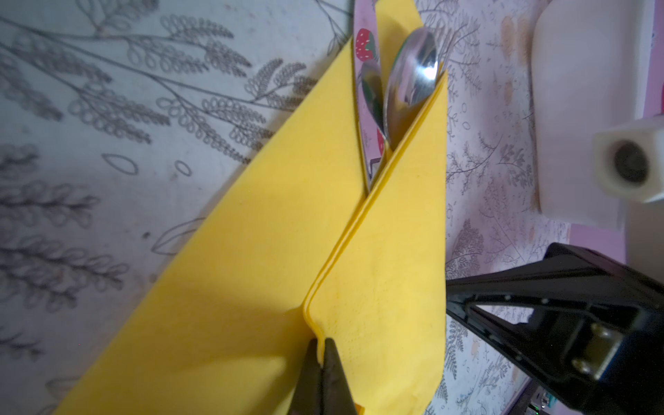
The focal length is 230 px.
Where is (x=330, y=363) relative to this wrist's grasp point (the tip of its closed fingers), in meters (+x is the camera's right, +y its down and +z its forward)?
(0.003, -0.006, -0.017)

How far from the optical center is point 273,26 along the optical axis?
0.076 m

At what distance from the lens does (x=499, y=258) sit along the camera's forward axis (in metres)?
0.224

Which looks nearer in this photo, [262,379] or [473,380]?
[262,379]

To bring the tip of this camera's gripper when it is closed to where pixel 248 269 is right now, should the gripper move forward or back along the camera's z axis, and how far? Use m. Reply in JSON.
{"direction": "back", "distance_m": 0.019}

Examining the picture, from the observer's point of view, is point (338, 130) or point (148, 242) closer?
point (148, 242)

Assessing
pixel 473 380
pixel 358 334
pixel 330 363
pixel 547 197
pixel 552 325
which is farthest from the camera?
pixel 547 197

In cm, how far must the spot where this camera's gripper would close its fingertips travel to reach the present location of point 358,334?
1.9

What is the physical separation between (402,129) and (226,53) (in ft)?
0.246

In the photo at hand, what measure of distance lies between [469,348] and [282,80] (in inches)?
9.32

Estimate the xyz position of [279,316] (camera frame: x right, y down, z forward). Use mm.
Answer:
(-15, 33, 83)

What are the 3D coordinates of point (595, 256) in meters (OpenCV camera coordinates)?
(0.171, 0.022, 0.145)

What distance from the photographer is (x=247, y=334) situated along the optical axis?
77 millimetres

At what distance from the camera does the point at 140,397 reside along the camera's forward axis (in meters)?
0.062

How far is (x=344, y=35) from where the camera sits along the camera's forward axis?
0.094m

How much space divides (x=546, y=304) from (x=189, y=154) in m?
0.174

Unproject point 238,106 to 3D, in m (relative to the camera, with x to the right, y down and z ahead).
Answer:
(-0.026, -0.033, 0.073)

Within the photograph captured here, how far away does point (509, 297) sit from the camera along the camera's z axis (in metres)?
0.128

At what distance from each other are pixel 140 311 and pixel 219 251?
0.92 inches

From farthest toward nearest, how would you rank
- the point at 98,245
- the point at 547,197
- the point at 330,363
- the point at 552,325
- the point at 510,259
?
the point at 547,197, the point at 510,259, the point at 552,325, the point at 330,363, the point at 98,245

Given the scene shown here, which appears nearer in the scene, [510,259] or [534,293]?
[534,293]

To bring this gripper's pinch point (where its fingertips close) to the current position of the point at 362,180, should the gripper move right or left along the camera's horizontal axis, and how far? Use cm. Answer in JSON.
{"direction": "right", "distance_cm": 1.8}

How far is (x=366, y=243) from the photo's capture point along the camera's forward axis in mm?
102

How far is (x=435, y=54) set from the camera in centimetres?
10.3

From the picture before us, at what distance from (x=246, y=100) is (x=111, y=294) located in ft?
0.204

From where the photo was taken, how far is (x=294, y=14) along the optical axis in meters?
0.080
